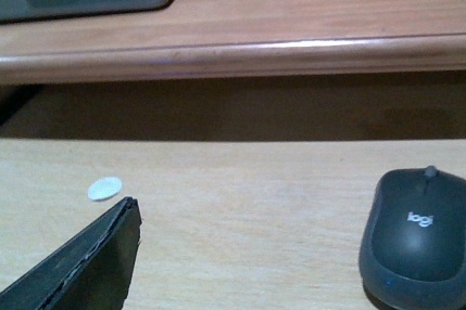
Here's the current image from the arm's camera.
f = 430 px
The pulled-out light wood tray at (246, 232) lies to the gripper's left.
The planar move that aligns the end effector with the mouse at (420, 239) is 6.1 cm to the right and 8.5 cm down.
To be level with the mouse at (420, 239), the gripper must still advance 7.5 cm.
To be level with the pulled-out light wood tray at (246, 232), the gripper must still advance 12.3 cm.
